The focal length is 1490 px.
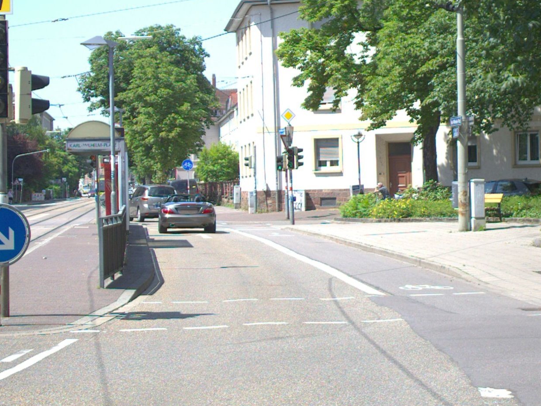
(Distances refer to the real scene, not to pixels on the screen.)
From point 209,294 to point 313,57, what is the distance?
144 feet

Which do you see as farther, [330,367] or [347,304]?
[347,304]

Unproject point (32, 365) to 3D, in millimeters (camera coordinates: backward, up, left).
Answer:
(-12897, -1393, 2052)

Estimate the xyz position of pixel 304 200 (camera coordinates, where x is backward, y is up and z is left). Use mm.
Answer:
(-58834, 109, -1323)

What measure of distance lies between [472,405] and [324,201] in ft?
202

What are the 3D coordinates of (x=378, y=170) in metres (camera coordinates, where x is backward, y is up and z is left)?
(-70.86, 1.54, -5.14)

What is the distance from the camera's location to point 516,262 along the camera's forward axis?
86.9ft

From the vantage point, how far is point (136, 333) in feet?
50.9

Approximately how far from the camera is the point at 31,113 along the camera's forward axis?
1668cm

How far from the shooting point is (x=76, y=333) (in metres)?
15.5

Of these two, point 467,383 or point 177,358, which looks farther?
point 177,358

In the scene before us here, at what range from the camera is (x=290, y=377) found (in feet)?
39.0

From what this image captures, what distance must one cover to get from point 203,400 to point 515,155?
2300 inches

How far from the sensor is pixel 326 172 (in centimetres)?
7169

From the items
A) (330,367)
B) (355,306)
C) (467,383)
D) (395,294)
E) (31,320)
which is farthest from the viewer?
(395,294)

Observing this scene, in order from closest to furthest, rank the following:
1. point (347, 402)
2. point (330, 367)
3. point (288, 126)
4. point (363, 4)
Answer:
point (347, 402)
point (330, 367)
point (363, 4)
point (288, 126)

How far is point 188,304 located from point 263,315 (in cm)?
211

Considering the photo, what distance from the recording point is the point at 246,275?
2546cm

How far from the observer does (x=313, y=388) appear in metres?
11.2

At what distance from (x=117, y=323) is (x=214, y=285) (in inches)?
276

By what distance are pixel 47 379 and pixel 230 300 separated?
847 centimetres

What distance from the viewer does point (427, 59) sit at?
51.6 metres
